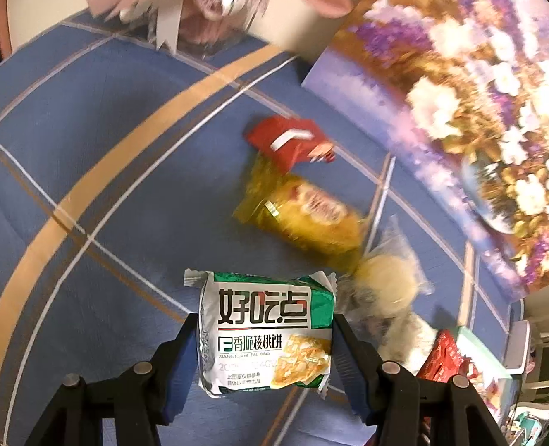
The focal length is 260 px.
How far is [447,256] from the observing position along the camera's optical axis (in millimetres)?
297

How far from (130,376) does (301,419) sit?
0.159 meters

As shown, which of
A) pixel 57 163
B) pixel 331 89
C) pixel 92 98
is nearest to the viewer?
pixel 57 163

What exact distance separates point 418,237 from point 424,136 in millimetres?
135

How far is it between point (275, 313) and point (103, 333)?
0.417ft

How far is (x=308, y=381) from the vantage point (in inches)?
3.85

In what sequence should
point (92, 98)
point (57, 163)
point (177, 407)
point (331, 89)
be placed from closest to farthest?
point (177, 407), point (57, 163), point (92, 98), point (331, 89)

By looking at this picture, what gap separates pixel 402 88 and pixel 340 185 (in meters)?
0.160

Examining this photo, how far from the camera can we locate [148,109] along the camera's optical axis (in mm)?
213

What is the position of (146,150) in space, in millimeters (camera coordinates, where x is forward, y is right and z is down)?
(196, -110, -66)

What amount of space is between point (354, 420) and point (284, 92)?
0.368m

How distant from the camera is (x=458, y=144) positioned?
262mm

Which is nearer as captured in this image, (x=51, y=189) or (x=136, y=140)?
(x=51, y=189)

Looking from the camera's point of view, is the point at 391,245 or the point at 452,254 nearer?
the point at 391,245

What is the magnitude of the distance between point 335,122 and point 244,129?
12.8 centimetres

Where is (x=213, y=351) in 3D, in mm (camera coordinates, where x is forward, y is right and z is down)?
(90, -24, 51)

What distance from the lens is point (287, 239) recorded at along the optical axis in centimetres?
19.6

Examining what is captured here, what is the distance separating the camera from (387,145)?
31.6 cm

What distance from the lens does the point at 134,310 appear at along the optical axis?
148 mm

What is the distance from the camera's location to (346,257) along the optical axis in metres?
0.198

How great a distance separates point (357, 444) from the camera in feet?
0.519

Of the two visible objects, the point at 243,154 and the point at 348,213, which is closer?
the point at 348,213

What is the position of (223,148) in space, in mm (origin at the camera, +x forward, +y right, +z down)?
(224, -46, -70)
